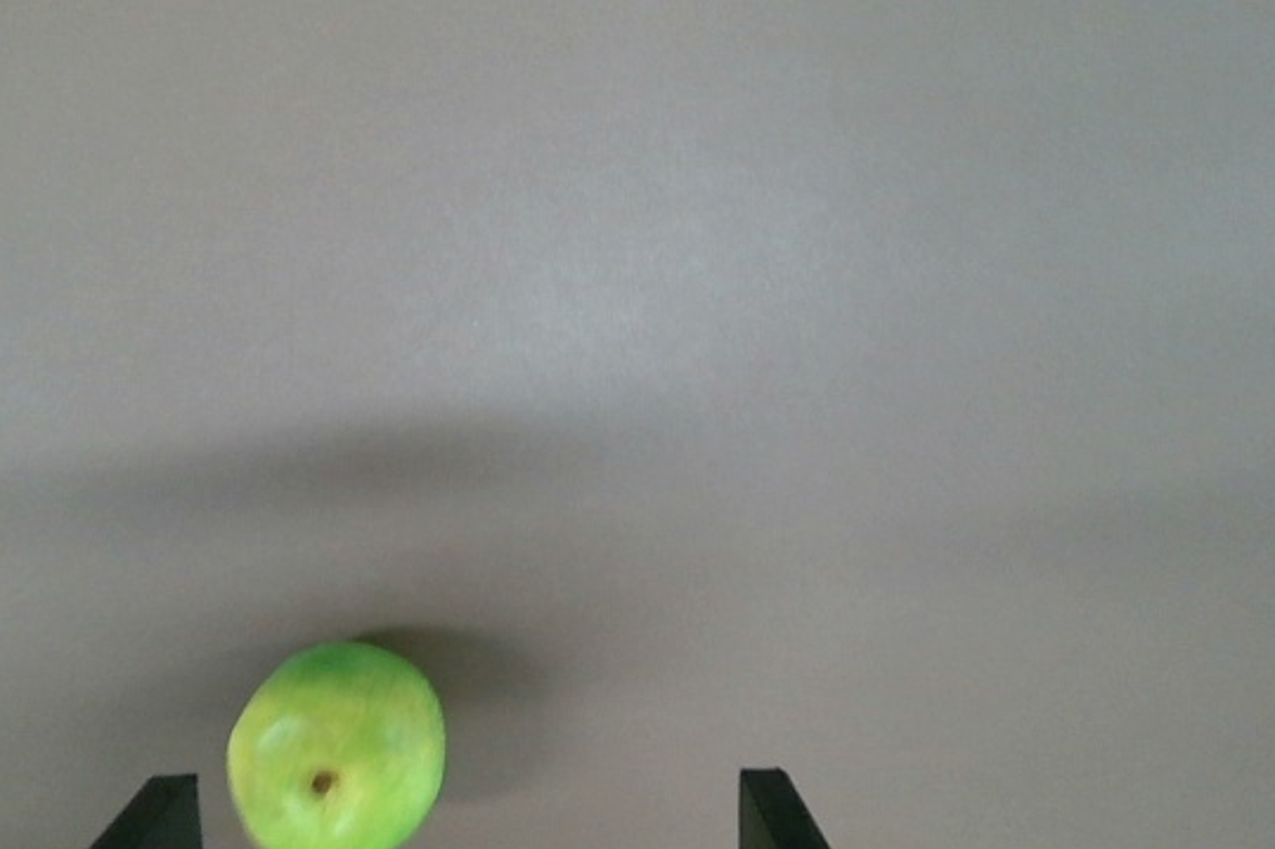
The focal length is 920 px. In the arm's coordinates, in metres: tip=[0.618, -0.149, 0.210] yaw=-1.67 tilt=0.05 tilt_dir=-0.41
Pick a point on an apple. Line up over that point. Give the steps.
Apple: at (339, 757)
Where the gripper would land: (492, 562)
Offset right in the picture ≈ -0.054 m
Offset up in the picture ≈ -0.059 m
Picture right, in the arm's axes = (cos(yaw), sin(yaw)) = (cos(-1.67), sin(-1.67)) = (-0.099, -0.995)
Picture up, in the arm's axes = (-sin(yaw), cos(yaw)) = (0.995, -0.099)
Move = offset right × picture right + offset up × picture up = -0.054 × (-0.099, -0.995) + (-0.059) × (0.995, -0.099) = (-0.053, 0.060) m
New position = tip + move = (0.618, -0.149) + (-0.053, 0.060) = (0.565, -0.089) m
Length of the move = √((-0.053)² + 0.060²) = 0.080 m
Lined up to begin with (within 0.02 m)? 0.080 ≥ 0.02, so no
